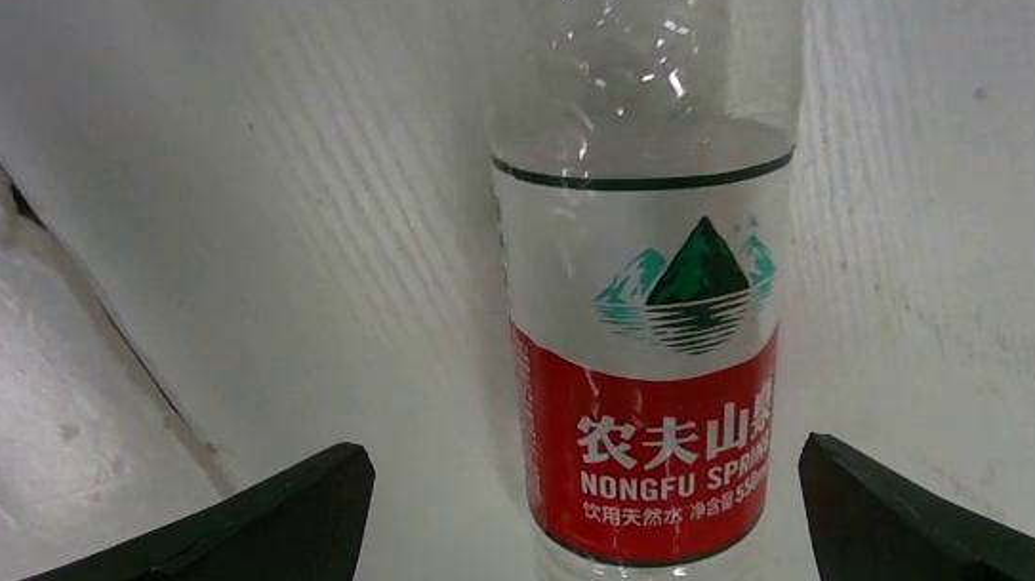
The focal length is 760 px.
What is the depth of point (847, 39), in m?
0.18
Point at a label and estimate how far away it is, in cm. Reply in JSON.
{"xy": [641, 279], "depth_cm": 14.1}
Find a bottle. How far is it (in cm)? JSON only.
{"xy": [647, 25], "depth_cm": 17.8}
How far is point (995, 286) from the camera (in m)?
0.21
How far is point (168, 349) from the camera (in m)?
0.21
